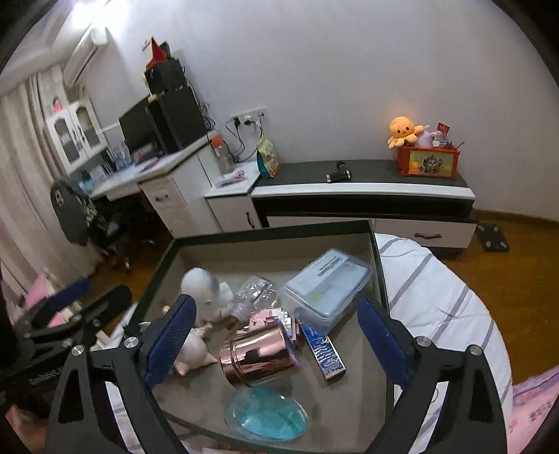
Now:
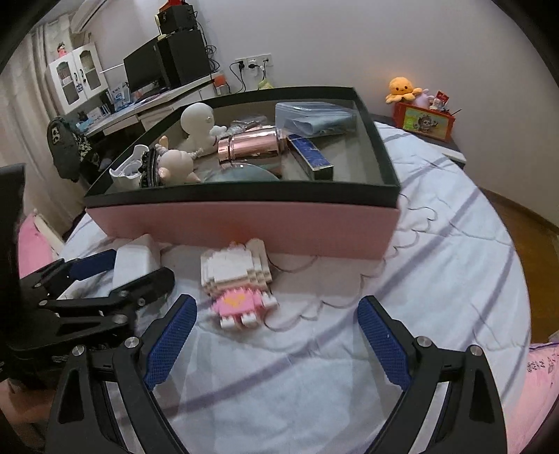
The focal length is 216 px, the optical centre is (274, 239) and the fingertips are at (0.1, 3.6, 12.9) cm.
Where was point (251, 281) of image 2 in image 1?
out of view
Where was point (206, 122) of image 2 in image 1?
[210, 294]
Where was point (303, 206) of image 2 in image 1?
out of view
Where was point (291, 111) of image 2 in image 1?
[302, 297]
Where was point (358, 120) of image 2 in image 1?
[374, 280]
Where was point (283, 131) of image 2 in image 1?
[294, 318]
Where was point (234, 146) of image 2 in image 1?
[241, 356]
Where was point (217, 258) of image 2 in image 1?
out of view
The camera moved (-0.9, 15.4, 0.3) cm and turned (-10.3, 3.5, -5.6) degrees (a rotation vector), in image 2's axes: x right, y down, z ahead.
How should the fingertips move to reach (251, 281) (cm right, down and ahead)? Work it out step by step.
In image 1: out of view, so can't triangulate
Depth ≈ 11.9 cm
Right of the camera = (x - centre x) * depth / focal length = (251 - 274) * 11.9 / 216 = -1.3 cm
Down from the camera = (y - centre y) * depth / focal length = (281 - 239) * 11.9 / 216 = 2.3 cm
From the fingertips = (right, down, depth) - fingertips = (-1.3, 2.3, 11.9) - (0.1, 3.6, 12.9) = (-1.4, -1.3, -1.0) cm
Between the fingers? maybe
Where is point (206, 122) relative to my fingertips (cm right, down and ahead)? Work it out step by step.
In image 1: (210, 294)
Lens distortion: too large to triangulate
Depth ≈ 21.7 cm
Right of the camera ≈ -8.0 cm
Down from the camera ≈ -13.8 cm
From the fingertips = (right, down, depth) - fingertips = (-8.0, -13.8, 21.7) - (0.1, 3.6, 12.9) = (-8.1, -17.4, 8.8) cm
Between the fingers? no
